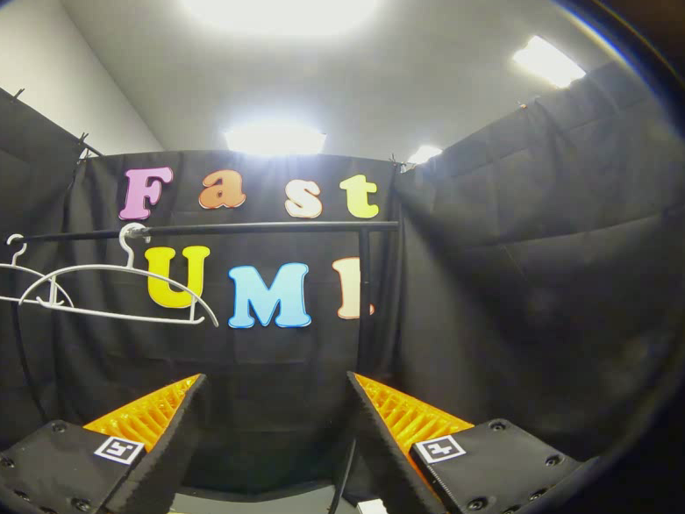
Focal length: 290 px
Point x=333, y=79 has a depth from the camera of 2128 millimeters.
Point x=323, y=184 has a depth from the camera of 1376 millimeters.
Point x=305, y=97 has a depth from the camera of 2364 millimeters.
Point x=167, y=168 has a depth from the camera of 1172 millimeters.
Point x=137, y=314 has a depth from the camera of 922 millimeters.
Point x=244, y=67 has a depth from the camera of 1818 millimeters.
